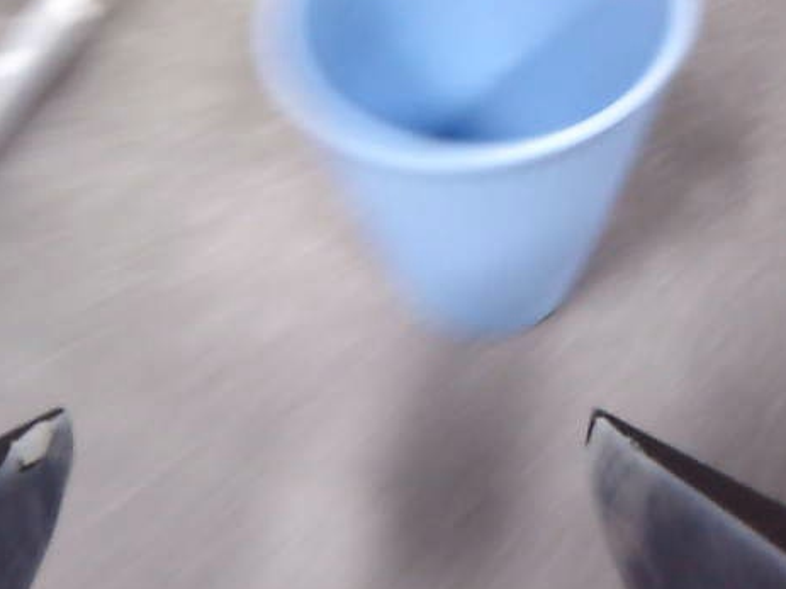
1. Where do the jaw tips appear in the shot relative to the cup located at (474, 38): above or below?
Below
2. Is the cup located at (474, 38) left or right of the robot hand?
Right
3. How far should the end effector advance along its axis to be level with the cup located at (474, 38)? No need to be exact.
8 centimetres
